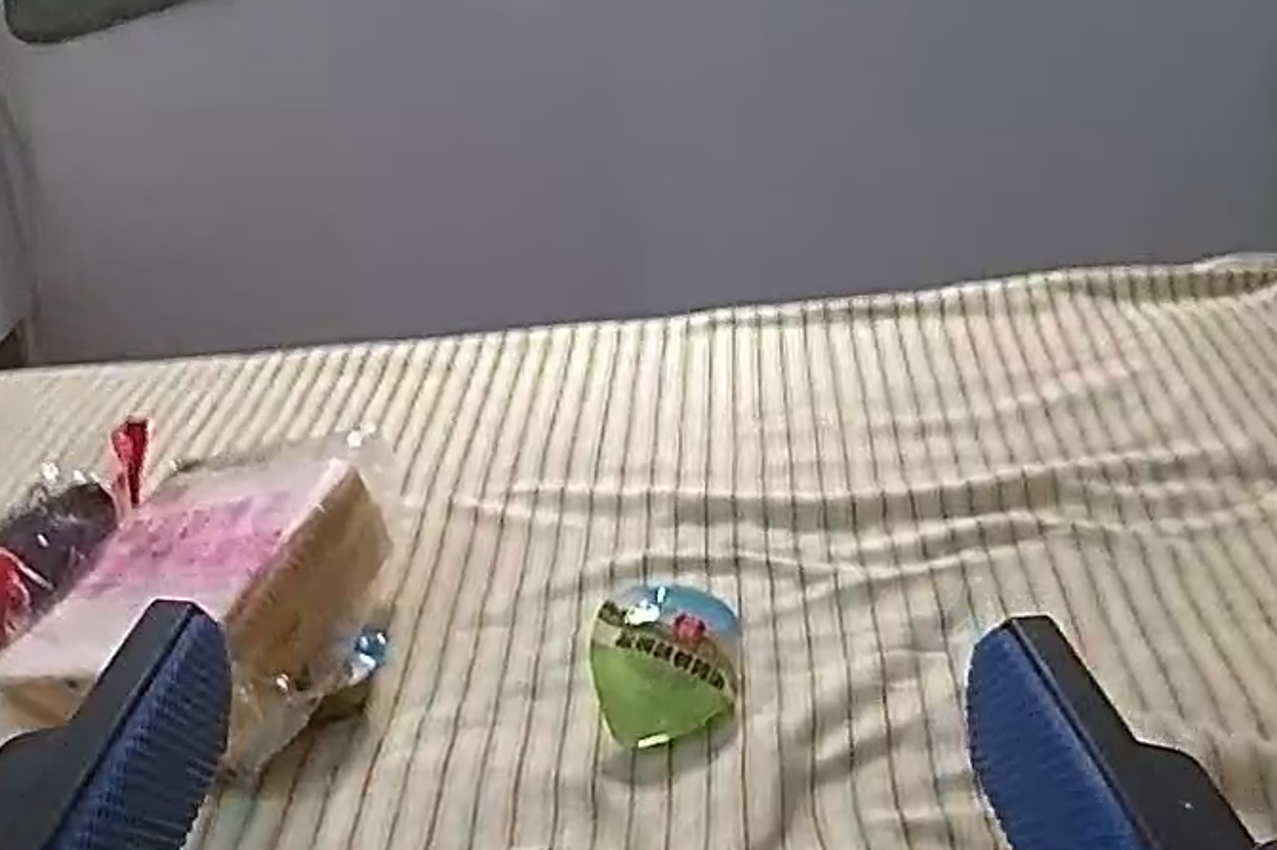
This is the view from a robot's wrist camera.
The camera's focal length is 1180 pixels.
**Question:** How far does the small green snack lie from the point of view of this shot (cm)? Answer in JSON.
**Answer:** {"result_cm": 28.0}

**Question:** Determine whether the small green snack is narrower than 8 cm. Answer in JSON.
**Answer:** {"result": true}

